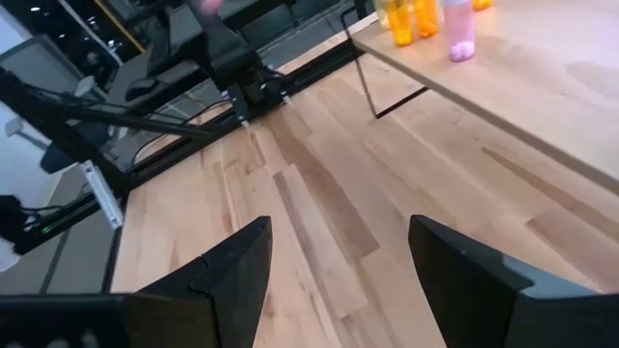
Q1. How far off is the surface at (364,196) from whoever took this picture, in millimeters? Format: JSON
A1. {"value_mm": 429}

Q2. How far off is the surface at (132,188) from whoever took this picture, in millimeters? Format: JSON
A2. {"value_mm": 704}

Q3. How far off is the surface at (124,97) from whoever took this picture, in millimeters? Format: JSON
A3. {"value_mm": 1001}

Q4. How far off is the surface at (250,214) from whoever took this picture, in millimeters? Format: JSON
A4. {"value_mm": 496}

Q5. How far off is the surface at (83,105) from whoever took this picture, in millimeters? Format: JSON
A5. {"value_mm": 585}

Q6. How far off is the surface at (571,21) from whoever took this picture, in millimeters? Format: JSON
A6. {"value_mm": 278}

